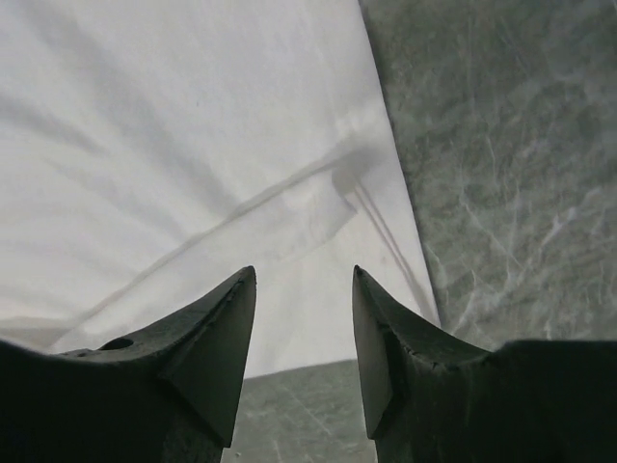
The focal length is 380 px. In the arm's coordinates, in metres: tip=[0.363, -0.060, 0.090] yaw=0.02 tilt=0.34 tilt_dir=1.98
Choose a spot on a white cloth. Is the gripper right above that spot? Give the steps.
White cloth: pixel (189, 140)
Going straight down, the gripper lands at: (326, 187)
Error right in the image ≈ -0.078 m
Error up in the image ≈ 0.025 m
Image right, in the arm's axes = (cos(yaw), sin(yaw)) = (cos(0.02), sin(0.02)) = (1.000, 0.020)
Image up, in the arm's axes = (-sin(yaw), cos(yaw)) = (-0.020, 1.000)
Move = error right · image right + error up · image up = -0.078 · (1.000, 0.020) + 0.025 · (-0.020, 1.000) = (-0.079, 0.023) m
New position = tip + move = (0.363, -0.060) + (-0.079, 0.023) = (0.284, -0.037) m
Length of the move = √((-0.079)² + 0.023²) = 0.082 m
Lined up (within 0.02 m)? 0.082 ≥ 0.02, so no
